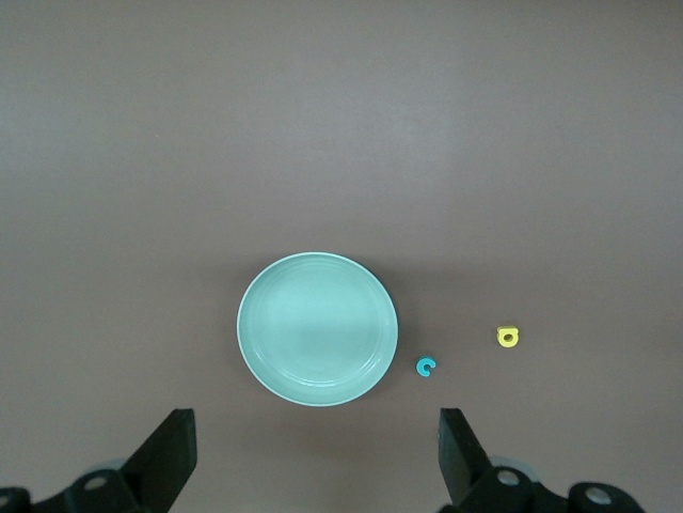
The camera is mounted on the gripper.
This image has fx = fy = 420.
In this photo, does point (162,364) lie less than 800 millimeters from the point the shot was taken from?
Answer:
yep
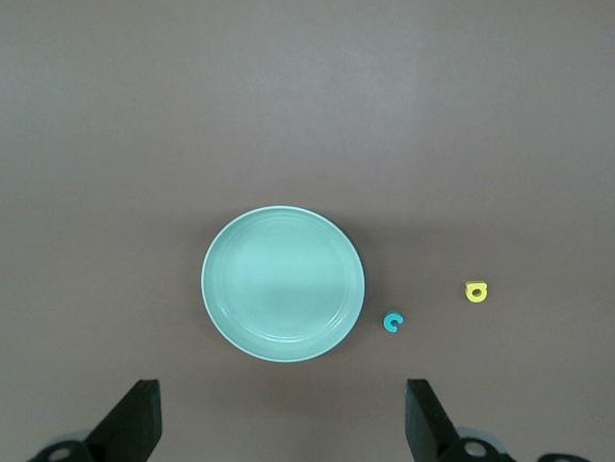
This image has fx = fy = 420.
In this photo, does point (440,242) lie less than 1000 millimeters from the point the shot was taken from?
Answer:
yep
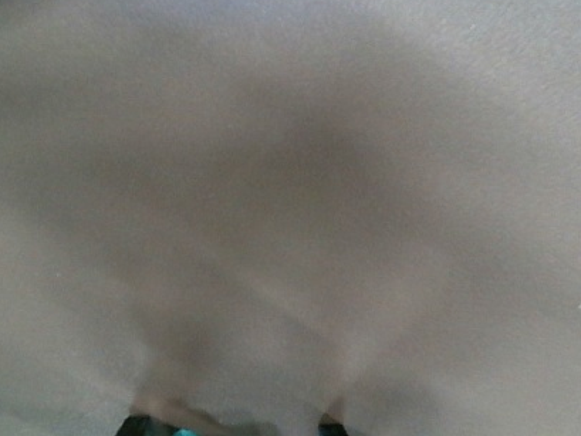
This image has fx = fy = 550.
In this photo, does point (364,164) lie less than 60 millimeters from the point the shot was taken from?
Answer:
nope
